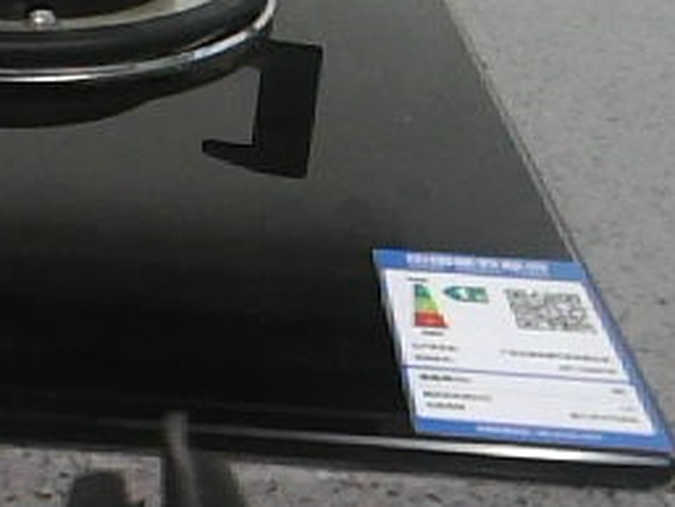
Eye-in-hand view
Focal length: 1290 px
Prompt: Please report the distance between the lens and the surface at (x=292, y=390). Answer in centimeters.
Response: Approx. 24.5 cm.

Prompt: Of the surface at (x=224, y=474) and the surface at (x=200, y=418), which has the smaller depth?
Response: The surface at (x=224, y=474).

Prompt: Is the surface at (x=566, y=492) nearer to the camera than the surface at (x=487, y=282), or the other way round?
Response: The surface at (x=566, y=492).

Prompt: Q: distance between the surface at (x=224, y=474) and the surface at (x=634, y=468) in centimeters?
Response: Approx. 14.3 cm.

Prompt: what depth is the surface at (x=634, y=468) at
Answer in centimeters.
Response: Approx. 24.1 cm.

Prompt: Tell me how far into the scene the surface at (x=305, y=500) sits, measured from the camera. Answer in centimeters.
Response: Approx. 22.8 cm.

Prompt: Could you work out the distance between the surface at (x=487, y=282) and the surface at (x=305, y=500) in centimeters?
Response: Approx. 8.1 cm.

